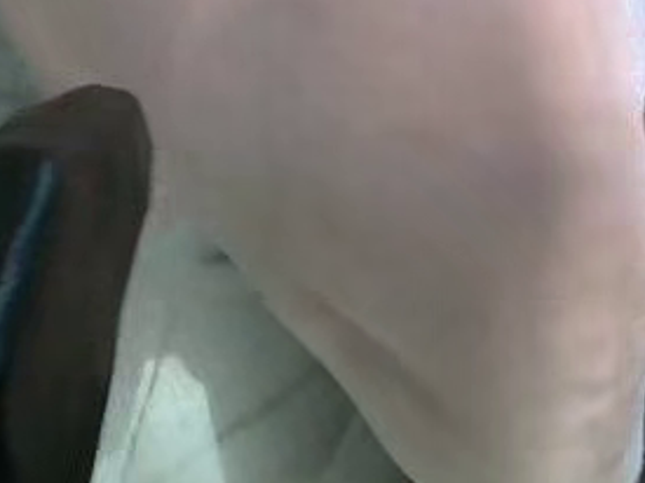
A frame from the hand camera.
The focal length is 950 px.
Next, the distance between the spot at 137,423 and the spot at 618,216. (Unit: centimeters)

62.6 centimeters

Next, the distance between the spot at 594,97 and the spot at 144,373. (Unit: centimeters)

63.2 centimeters

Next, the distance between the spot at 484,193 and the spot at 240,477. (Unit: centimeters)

62.8 centimeters

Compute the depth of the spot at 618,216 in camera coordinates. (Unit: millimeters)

122 millimeters

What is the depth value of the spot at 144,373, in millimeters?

716 millimeters

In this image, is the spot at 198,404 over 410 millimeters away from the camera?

yes

